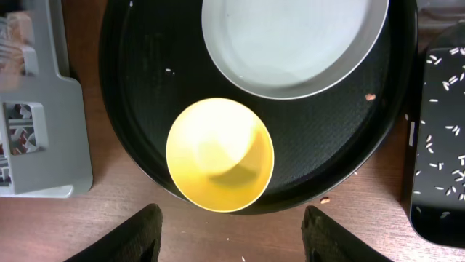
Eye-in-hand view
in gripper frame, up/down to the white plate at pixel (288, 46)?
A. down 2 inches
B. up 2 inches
B
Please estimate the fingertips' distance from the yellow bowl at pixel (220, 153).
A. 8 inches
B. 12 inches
A
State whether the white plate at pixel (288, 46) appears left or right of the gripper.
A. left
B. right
B
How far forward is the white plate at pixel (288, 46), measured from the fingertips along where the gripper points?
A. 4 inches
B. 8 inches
B
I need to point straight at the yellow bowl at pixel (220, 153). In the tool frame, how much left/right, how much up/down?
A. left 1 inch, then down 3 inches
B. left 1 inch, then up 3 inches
A
